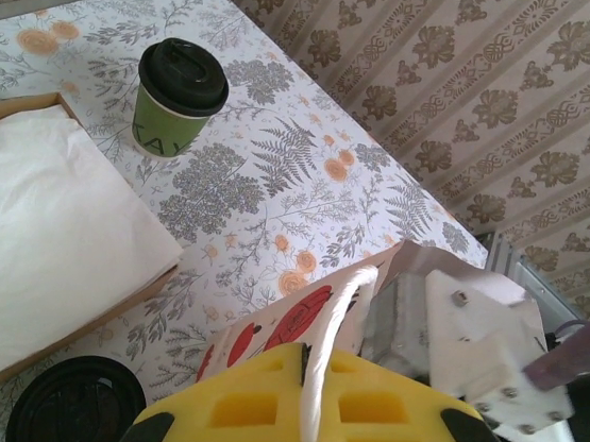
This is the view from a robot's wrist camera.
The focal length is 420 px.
Can you tell how far the round black lid @ column 73, row 417 is from the camera?
Options: 46.8 cm | 20.2 cm | 13.3 cm | 30.8 cm
30.8 cm
Which is closer: pixel column 60, row 209, pixel column 4, row 28?
Options: pixel column 4, row 28 | pixel column 60, row 209
pixel column 60, row 209
What's the depth of pixel column 224, row 237 in this frame?
Options: 47.5 cm | 22.1 cm | 10.3 cm | 102.3 cm
47.5 cm
What depth would a depth sensor at the camera report for pixel column 122, row 96?
Options: 203.8 cm | 100.3 cm | 49.3 cm
49.3 cm
How far is pixel column 395, row 187 from where the picture was taken?
Options: 126.0 cm | 68.6 cm | 37.4 cm | 231.2 cm
68.6 cm
